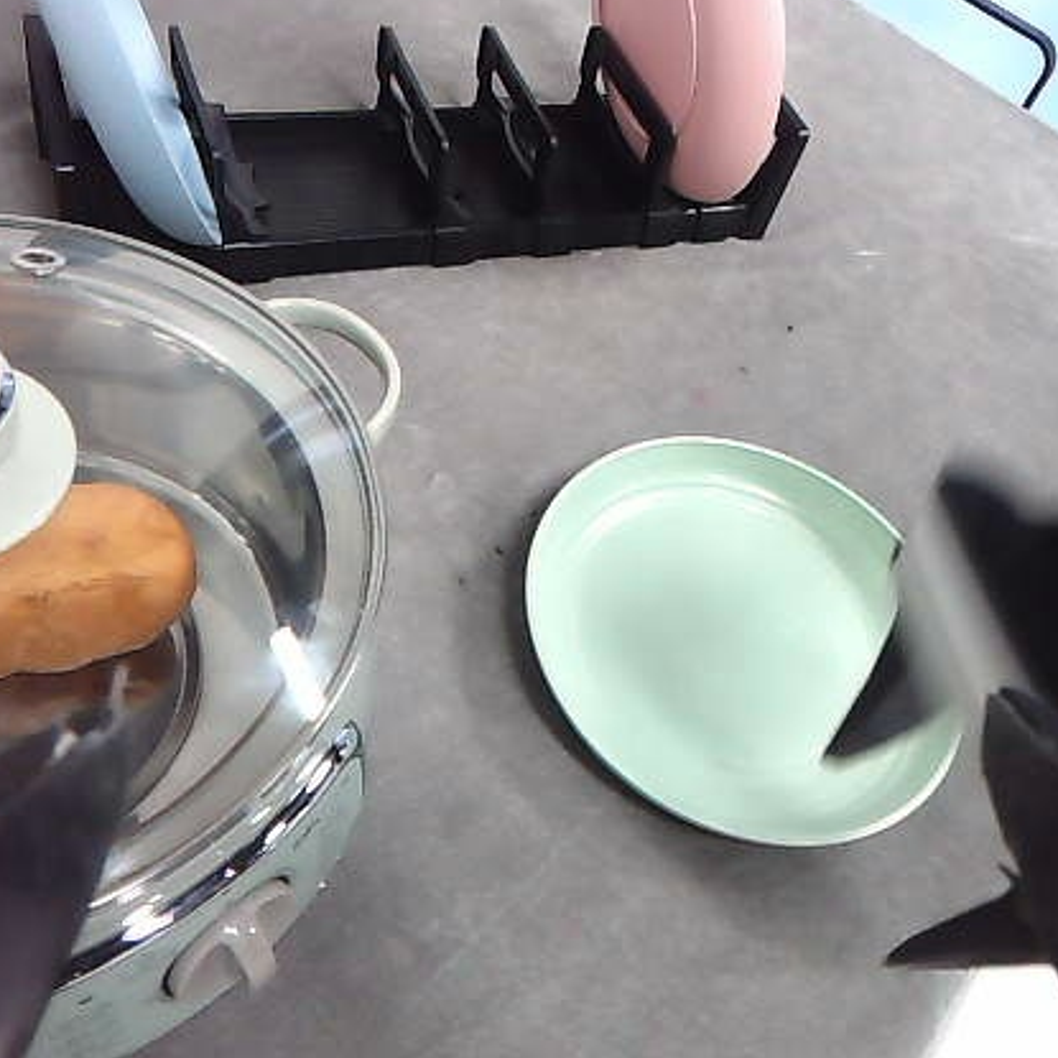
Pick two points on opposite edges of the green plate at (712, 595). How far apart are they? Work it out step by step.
Actual size ~ 20.0 cm
Opposite edges: (669, 439), (797, 845)
Size in the image = sqrt((797 - 669)**2 + (845 - 439)**2) = 426 px
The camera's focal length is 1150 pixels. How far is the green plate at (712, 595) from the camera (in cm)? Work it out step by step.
Depth = focal length * actual size / size in the image = 1150 * 20.0 / 426 = 54.0 cm
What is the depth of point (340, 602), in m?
0.35
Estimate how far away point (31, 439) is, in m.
0.30
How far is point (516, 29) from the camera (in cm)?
82.1
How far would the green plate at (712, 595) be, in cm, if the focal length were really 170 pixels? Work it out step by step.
Depth = focal length * actual size / size in the image = 170 * 20.0 / 426 = 8.0 cm
